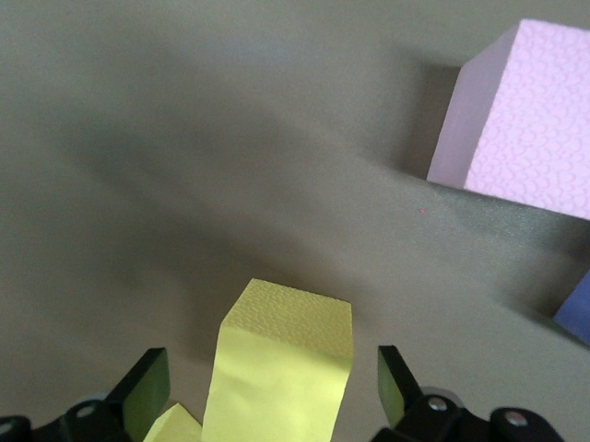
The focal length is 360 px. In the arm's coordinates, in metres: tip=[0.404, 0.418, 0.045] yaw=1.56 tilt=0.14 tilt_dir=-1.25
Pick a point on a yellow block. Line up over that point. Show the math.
Yellow block: at (283, 354)
Spot straight below the gripper: (273, 352)
Gap right in the picture ≈ 0.006 m
Gap up in the picture ≈ 0.004 m
Picture right, in the arm's axes = (cos(yaw), sin(yaw)) = (cos(1.56), sin(1.56)) = (0.011, 1.000)
Picture up, in the arm's axes = (-sin(yaw), cos(yaw)) = (-1.000, 0.011)
Move = gap right * picture right + gap up * picture up = 0.006 * (0.011, 1.000) + 0.004 * (-1.000, 0.011) = (-0.004, 0.006) m
Goal = tip + move = (0.404, 0.418) + (-0.004, 0.006) = (0.400, 0.424) m
Length of the move = sqrt((-0.004)^2 + 0.006^2) = 0.007 m
Lined up before moving (within 0.02 m)? 0.007 < 0.02, so yes
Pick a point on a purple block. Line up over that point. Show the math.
Purple block: at (514, 137)
Spot straight below the gripper: (273, 352)
Gap right in the picture ≈ 0.091 m
Gap up in the picture ≈ 0.094 m
Picture right, in the arm's axes = (cos(yaw), sin(yaw)) = (cos(1.56), sin(1.56)) = (0.011, 1.000)
Picture up, in the arm's axes = (-sin(yaw), cos(yaw)) = (-1.000, 0.011)
Move = gap right * picture right + gap up * picture up = 0.091 * (0.011, 1.000) + 0.094 * (-1.000, 0.011) = (-0.093, 0.092) m
Goal = tip + move = (0.404, 0.418) + (-0.093, 0.092) = (0.311, 0.510) m
Length of the move = sqrt((-0.093)^2 + 0.092^2) = 0.131 m
Lined up before moving (within 0.02 m)? 0.131 >= 0.02, so no
